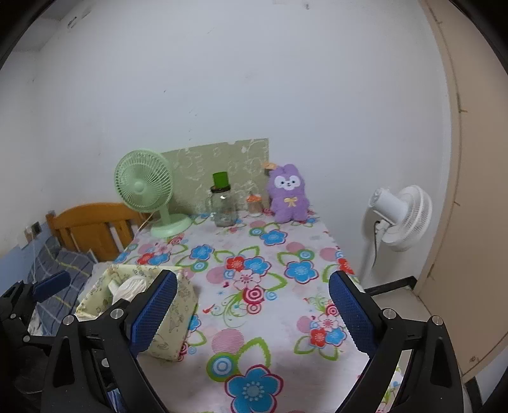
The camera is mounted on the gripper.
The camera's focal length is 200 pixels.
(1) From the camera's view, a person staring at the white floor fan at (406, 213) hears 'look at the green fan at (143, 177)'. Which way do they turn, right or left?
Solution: left
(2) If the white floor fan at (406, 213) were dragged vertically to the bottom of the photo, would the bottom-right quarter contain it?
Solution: yes
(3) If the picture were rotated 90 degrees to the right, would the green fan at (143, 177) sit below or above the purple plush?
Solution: above
